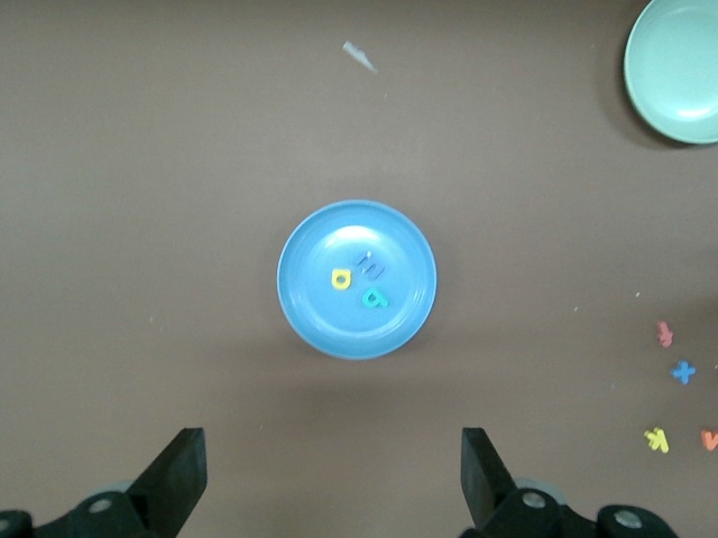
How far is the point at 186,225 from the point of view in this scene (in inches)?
21.81

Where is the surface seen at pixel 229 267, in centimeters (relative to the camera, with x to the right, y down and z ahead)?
(-17.1, -0.9, 55.9)

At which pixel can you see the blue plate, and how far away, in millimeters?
(324, 324), 554 millimeters

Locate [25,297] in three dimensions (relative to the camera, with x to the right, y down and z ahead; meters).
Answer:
(-0.437, 0.031, 0.558)

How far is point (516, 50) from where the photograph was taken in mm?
543

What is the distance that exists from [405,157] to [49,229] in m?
0.464

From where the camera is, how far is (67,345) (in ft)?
1.850

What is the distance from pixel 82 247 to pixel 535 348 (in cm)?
60.4

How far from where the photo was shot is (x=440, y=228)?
55.8 centimetres

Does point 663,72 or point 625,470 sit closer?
point 663,72

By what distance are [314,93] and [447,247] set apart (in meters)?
0.256

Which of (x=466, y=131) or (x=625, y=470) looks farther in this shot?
(x=625, y=470)

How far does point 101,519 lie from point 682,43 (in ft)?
2.363

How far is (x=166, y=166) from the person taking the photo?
1.798ft

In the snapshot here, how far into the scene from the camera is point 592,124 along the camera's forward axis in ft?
1.806

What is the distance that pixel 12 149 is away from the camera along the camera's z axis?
54.4cm

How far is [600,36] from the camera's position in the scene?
54.2 centimetres
